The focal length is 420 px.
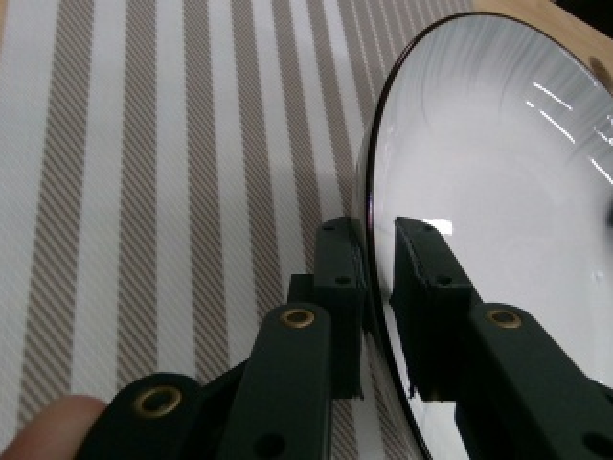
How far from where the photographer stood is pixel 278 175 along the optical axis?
0.591 ft

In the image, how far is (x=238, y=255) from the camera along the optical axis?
159 millimetres

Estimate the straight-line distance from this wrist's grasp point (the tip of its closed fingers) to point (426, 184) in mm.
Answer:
34

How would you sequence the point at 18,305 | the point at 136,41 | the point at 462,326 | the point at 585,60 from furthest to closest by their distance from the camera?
the point at 585,60
the point at 136,41
the point at 18,305
the point at 462,326

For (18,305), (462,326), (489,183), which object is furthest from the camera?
(489,183)

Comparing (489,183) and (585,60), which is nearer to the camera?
(489,183)

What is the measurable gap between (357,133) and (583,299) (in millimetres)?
128

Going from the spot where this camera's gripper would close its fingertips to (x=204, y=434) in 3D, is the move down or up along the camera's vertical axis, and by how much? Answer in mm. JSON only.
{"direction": "down", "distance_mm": 21}

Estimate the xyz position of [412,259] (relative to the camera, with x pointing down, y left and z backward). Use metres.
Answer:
(0.006, -0.021, -0.080)

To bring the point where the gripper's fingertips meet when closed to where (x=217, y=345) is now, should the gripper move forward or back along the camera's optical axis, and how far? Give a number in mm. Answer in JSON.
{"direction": "forward", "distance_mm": 31}

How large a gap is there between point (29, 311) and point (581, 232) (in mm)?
200

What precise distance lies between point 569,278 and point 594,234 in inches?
1.08

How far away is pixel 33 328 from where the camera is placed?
122 millimetres

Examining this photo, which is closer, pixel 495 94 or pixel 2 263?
pixel 2 263

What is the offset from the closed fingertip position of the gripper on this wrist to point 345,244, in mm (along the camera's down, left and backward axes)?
(-4, 10, 24)

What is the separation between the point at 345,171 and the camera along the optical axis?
200 mm

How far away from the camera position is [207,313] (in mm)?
146

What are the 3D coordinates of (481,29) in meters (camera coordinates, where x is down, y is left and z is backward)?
(-0.064, -0.056, -0.128)

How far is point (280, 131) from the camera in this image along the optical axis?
0.19 meters

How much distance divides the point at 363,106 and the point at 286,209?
84 millimetres

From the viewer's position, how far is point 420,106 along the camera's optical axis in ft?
0.42

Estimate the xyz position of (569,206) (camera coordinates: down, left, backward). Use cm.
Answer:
(-1.0, -11.1, -16.7)

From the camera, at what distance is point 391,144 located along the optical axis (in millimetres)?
120

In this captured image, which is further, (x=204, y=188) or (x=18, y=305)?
(x=204, y=188)

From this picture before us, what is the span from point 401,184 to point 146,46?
4.78 inches

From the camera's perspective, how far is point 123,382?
12.7cm

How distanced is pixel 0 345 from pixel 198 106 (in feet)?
0.35
